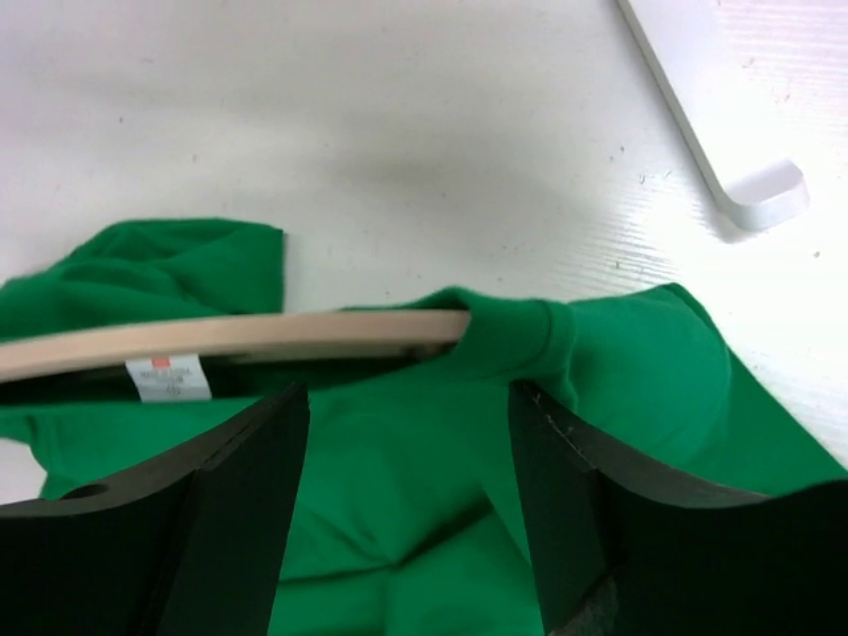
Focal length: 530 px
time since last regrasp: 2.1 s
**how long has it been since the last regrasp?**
2.1 s

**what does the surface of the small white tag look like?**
It has a small red patch near the top with lines of small print below it.

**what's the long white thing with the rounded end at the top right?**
a white bar, possibly a handle

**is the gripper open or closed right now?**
open

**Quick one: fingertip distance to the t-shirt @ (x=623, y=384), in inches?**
I'd put it at 2.8 inches.

